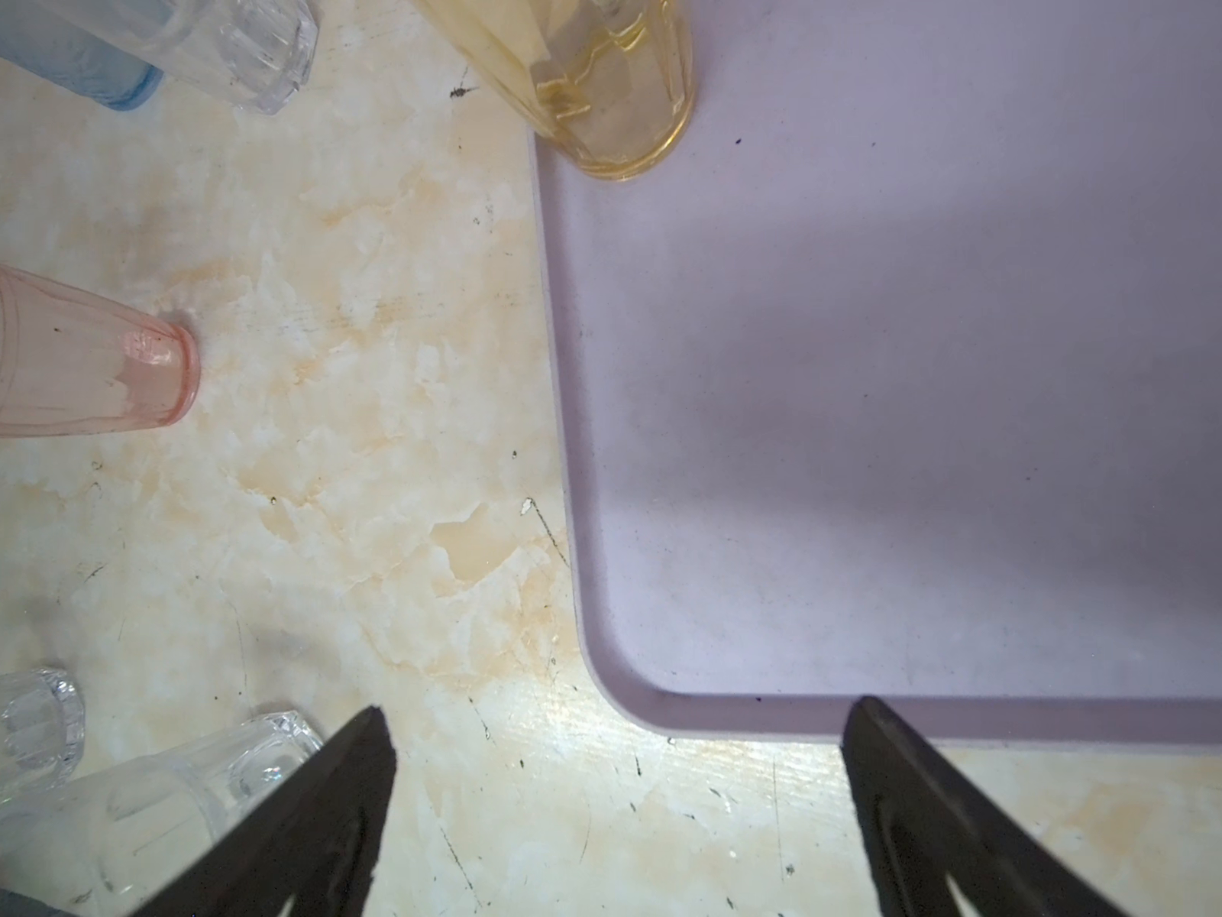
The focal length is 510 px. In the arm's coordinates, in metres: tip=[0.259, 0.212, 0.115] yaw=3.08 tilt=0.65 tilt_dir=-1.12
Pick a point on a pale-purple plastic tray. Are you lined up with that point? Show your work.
Pale-purple plastic tray: pixel (962, 332)
Spot straight below the gripper: (708, 607)
Error right in the picture ≈ 0.084 m
Error up in the picture ≈ 0.087 m
Picture right, in the arm's axes = (cos(yaw), sin(yaw)) = (cos(3.08), sin(3.08)) = (-0.998, 0.062)
Picture up, in the arm's axes = (-sin(yaw), cos(yaw)) = (-0.062, -0.998)
Move = error right × picture right + error up × picture up = 0.084 × (-0.998, 0.062) + 0.087 × (-0.062, -0.998) = (-0.089, -0.082) m
Target = tip + move = (0.259, 0.212) + (-0.089, -0.082) = (0.170, 0.130) m
Distance to move = √((-0.089)² + (-0.082)²) = 0.121 m
Lined up (within 0.02 m)? 0.121 ≥ 0.02, so no
